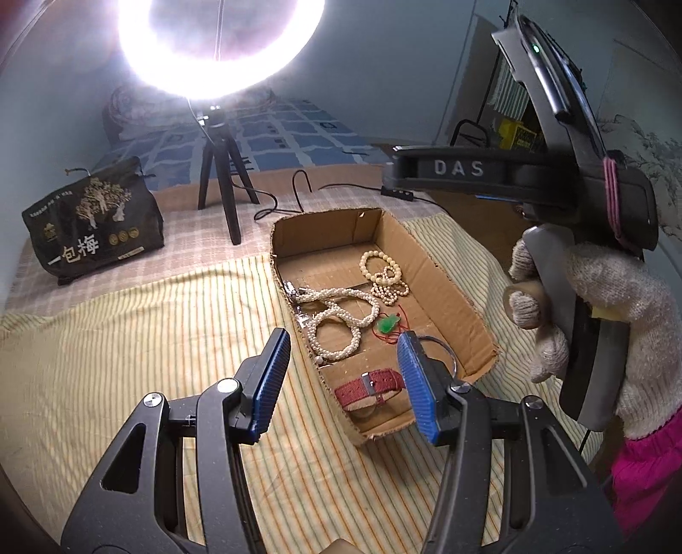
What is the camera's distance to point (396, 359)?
26.8cm

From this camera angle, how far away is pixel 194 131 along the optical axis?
75.2 cm

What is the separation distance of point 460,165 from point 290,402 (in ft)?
0.774

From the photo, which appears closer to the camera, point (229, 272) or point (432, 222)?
point (229, 272)

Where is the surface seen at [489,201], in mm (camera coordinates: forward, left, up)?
(1471, -959, 433)

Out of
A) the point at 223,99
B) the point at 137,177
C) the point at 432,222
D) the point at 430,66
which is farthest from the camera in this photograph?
the point at 430,66

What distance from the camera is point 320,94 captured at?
1.396m

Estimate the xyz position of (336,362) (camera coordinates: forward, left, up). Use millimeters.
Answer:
(259, 6, -96)

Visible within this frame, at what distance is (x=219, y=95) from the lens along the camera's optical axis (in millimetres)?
258

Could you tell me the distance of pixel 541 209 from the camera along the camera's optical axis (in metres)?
0.088

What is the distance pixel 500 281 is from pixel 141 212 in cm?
57.3

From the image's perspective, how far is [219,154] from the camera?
313 millimetres

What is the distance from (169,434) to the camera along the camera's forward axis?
0.050 m

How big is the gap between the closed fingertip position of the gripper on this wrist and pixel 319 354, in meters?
0.142

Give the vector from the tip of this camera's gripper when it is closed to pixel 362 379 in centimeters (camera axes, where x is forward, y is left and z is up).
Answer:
(6.1, -1.6, -5.2)

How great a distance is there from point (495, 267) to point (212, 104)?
0.514 meters

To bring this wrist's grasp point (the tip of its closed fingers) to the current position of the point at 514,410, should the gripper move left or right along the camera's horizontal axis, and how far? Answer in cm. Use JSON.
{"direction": "right", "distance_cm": 5.6}

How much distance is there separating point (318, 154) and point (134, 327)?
0.615 meters

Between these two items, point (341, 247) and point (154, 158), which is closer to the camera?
point (341, 247)

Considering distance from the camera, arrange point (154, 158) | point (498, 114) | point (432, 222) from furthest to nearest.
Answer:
point (498, 114) → point (154, 158) → point (432, 222)

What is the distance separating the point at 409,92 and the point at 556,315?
6.607 ft

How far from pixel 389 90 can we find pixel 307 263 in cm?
175.1

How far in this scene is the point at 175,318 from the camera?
261 mm

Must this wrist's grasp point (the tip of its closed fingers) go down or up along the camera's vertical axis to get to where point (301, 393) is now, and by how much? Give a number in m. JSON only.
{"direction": "down", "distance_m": 0.087}

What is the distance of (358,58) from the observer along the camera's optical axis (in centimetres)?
127.6

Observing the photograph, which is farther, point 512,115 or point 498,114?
point 498,114

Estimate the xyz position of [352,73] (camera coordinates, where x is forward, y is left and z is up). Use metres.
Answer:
(1.346, -0.070, 1.255)
